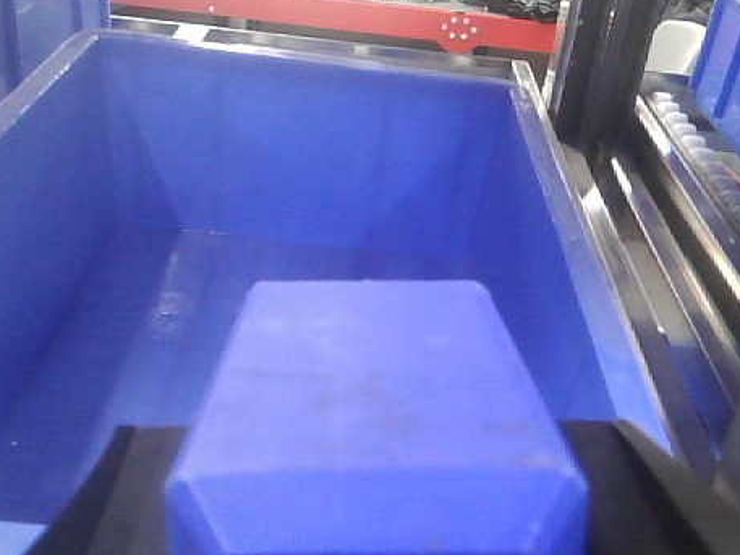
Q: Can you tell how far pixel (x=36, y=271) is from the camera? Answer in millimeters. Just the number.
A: 535
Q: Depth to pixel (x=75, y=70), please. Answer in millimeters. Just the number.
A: 576
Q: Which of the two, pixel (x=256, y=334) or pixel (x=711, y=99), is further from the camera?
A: pixel (x=711, y=99)
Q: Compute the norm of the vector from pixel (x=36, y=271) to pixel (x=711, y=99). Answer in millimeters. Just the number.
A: 857
